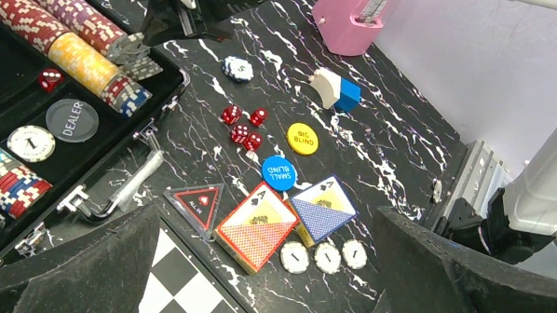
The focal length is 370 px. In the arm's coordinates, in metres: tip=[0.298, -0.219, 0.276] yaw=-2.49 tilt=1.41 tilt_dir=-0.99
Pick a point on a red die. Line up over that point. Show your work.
Red die: pixel (49, 77)
Where the gripper would land: (146, 309)
Offset right in the image ≈ -0.140 m
Offset up in the image ≈ 0.209 m
Image right, in the arm's axes = (cos(yaw), sin(yaw)) = (cos(-2.49), sin(-2.49)) = (-0.795, -0.606)
Image up, in the arm's axes = (-sin(yaw), cos(yaw)) = (0.606, -0.795)
Move = offset right · image right + offset up · image up = -0.140 · (-0.795, -0.606) + 0.209 · (0.606, -0.795) = (0.238, -0.081) m
Goal = tip + move = (0.298, -0.219) + (0.238, -0.081) = (0.536, -0.300) m
Length of the move = √(0.238² + (-0.081)²) = 0.251 m
Lined up to begin with (within 0.02 m)? 0.251 ≥ 0.02, so no
